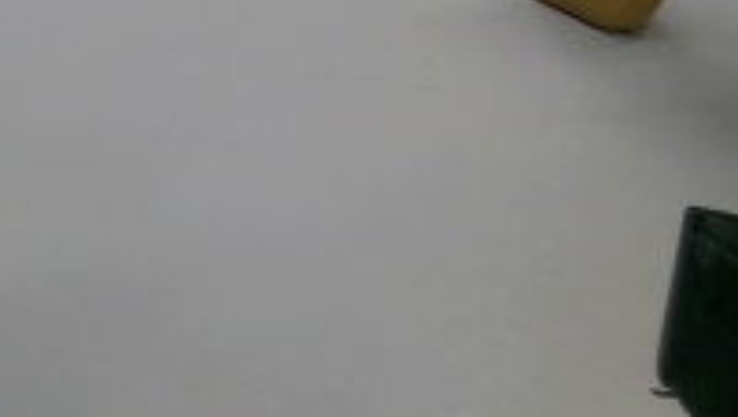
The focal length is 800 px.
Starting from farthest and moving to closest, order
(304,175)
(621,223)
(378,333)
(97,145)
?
(621,223)
(304,175)
(97,145)
(378,333)

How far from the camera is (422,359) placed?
22.5cm

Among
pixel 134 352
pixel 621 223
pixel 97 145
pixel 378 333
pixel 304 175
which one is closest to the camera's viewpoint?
pixel 134 352

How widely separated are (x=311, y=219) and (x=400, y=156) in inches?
2.20

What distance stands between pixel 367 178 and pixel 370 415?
0.098m

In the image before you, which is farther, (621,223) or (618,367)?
(621,223)

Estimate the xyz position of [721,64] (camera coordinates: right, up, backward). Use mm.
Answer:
(179, 75, -454)

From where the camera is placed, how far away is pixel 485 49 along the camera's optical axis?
1.268ft

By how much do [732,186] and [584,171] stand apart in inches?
2.65

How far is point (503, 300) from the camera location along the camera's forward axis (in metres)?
0.255

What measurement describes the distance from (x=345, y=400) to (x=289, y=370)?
1.6cm

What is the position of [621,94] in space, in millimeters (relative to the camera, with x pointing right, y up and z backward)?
(112, 52, -391)

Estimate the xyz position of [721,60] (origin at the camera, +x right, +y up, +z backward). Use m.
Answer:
(0.181, 0.078, -0.457)

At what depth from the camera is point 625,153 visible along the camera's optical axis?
0.349m

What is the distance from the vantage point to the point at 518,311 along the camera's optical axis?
0.253 meters

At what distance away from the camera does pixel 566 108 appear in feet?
1.195

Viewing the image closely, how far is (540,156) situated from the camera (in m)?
0.327

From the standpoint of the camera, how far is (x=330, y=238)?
0.251 metres

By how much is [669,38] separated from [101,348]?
14.71 inches

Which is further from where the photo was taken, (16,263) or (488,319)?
(488,319)

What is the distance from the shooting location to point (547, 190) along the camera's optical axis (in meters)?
0.310

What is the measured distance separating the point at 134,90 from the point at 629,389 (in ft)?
0.606
